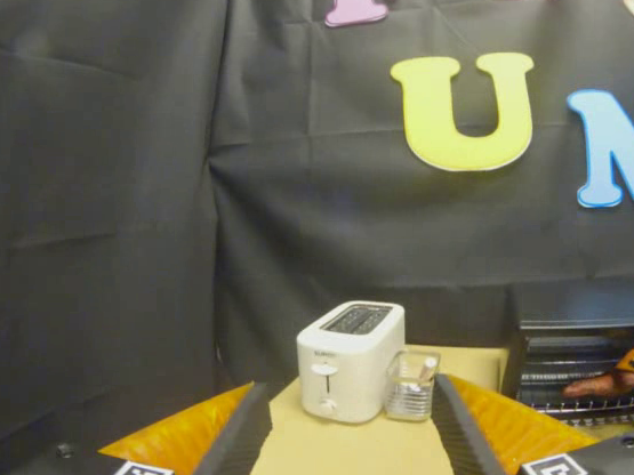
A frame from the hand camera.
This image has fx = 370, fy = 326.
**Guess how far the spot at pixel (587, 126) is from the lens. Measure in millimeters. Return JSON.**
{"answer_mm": 662}

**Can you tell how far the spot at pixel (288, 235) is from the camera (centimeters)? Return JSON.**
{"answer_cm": 95.4}

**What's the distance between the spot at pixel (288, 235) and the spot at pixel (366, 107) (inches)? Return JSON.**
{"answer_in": 16.8}

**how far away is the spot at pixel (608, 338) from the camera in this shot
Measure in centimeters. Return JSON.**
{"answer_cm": 37.8}

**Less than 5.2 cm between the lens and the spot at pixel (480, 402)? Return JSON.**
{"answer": false}

